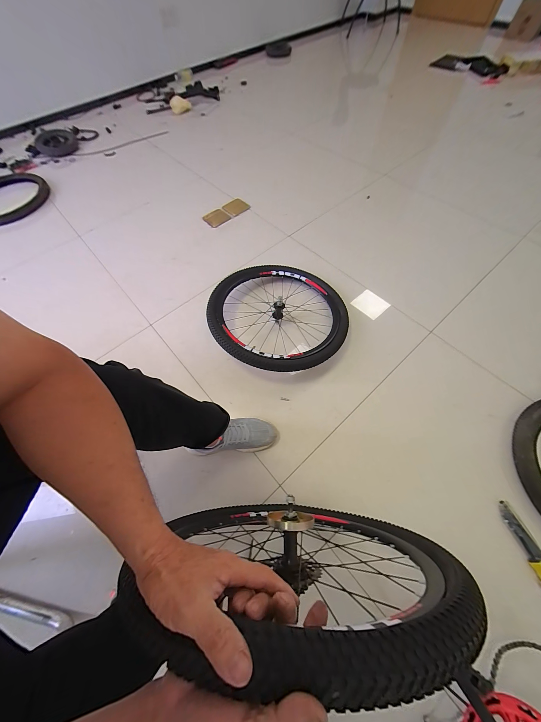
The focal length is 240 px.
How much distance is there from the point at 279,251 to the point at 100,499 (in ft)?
3.876

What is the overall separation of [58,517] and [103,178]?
1.735 metres

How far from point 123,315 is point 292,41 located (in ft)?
6.424

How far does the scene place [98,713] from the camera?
20.3 cm

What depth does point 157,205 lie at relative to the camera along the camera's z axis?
1.325 meters

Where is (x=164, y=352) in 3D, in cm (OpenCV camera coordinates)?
(-41.6, -3.4, 93.2)

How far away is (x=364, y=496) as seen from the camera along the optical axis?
0.678m

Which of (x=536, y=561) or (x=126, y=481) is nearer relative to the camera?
(x=126, y=481)

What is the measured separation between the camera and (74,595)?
2.058ft

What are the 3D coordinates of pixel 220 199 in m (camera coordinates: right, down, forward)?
(-0.278, -0.899, 1.322)

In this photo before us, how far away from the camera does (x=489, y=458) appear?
0.708m

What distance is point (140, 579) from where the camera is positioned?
0.230 m

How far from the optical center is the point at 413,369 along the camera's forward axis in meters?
0.858

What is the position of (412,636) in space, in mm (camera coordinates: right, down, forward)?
(125, 242, 209)

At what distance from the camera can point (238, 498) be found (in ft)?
2.305

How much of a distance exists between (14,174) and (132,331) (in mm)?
1482

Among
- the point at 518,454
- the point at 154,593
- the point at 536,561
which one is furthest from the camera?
the point at 518,454

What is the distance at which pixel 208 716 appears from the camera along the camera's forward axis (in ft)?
0.597

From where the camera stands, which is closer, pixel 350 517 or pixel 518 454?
pixel 350 517

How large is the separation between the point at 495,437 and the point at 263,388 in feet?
2.423

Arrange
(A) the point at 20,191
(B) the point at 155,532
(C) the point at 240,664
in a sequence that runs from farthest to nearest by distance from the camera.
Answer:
(A) the point at 20,191 > (B) the point at 155,532 > (C) the point at 240,664

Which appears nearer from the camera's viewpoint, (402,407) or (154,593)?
(154,593)

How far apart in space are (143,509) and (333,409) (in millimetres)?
648
